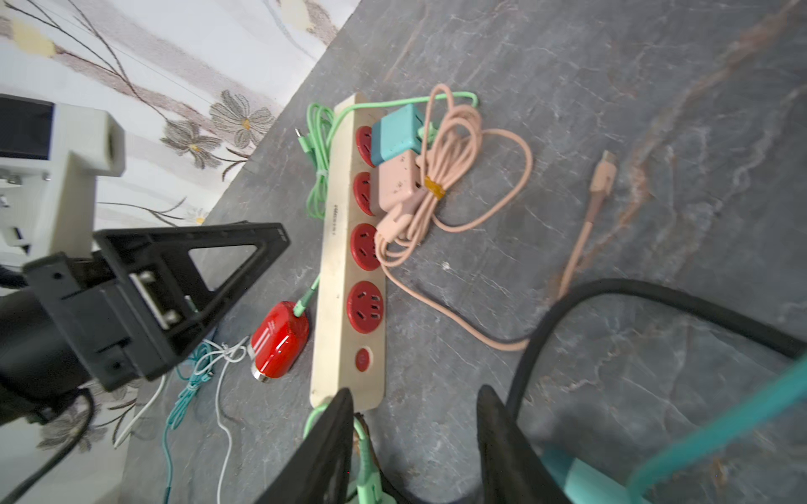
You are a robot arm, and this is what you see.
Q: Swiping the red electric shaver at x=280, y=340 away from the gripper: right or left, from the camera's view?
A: left
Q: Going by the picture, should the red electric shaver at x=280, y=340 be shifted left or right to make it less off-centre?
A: right
